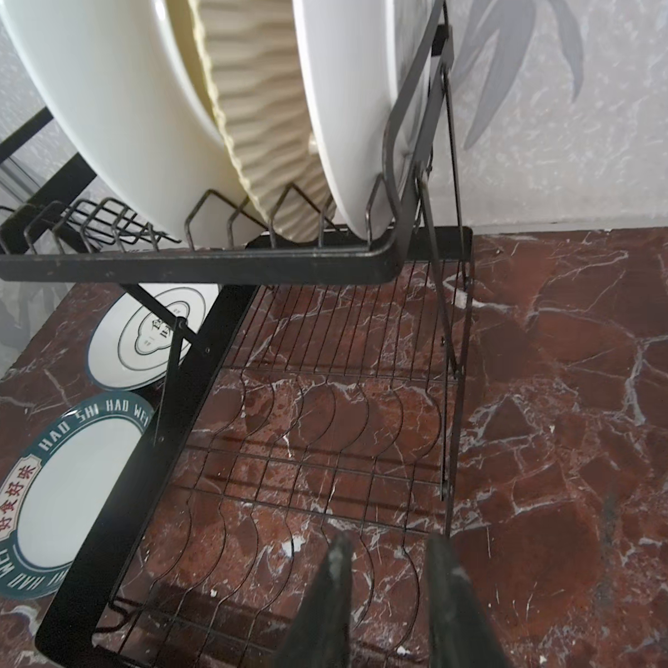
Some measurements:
- Which way is the dish rack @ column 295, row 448 from the fingertips, left or right, and how far?
- 3.8 inches to the left
- Distance of the dish rack from the lens?
- around 15.3 inches
